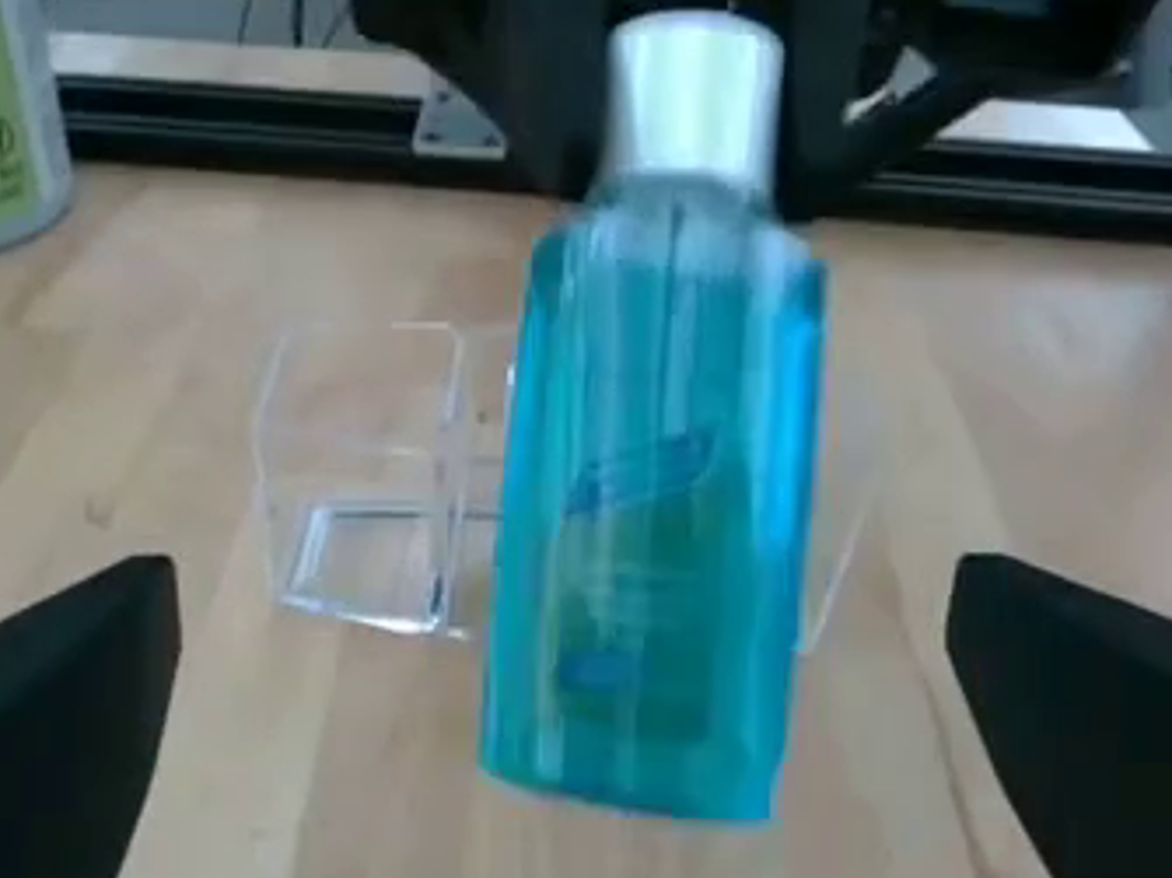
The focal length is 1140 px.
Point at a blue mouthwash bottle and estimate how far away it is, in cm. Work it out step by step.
Pixel: (669, 337)
Endpoints: (627, 805), (702, 15)
Size in pixels = √((702 - 627)² + (805 - 15)²) = 794 px
Actual size ≈ 8.7 cm
Distance = focal length × actual size / size in pixels = 1140 × 8.7 / 794 = 12.5 cm
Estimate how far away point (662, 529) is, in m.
0.118
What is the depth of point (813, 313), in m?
0.126
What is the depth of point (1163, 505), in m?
0.427
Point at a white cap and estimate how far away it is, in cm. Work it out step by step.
Pixel: (694, 54)
Endpoints: (609, 94), (779, 109)
Size in pixels = √((779 - 609)² + (109 - 94)²) = 171 px
Actual size ≈ 1.9 cm
Distance = focal length × actual size / size in pixels = 1140 × 1.9 / 171 = 12.7 cm
